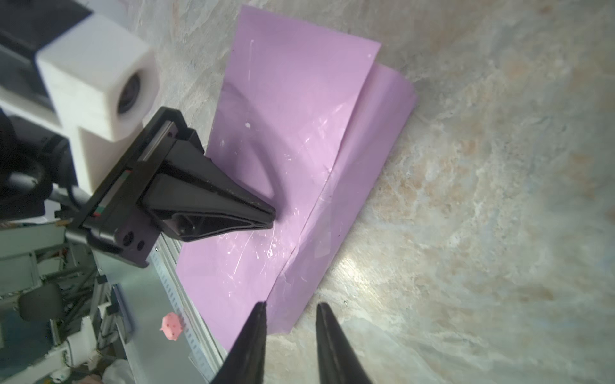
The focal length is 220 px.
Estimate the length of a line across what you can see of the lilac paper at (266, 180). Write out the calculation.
Real size ≈ 26.0 cm
Endpoints: (220, 343), (311, 24)
Apparent size = sqrt((311 - 220)^2 + (343 - 24)^2) = 332 px
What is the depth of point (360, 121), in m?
0.12
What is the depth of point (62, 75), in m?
0.07
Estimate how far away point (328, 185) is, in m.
0.14
